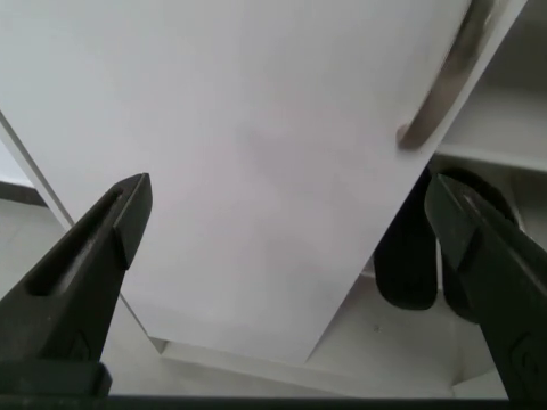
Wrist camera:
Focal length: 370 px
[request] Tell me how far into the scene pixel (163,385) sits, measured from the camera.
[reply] ~620mm
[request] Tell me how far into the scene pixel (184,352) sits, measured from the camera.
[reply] ~648mm
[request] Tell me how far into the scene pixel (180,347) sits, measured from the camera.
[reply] ~653mm
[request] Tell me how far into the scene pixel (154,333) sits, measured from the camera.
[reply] ~609mm
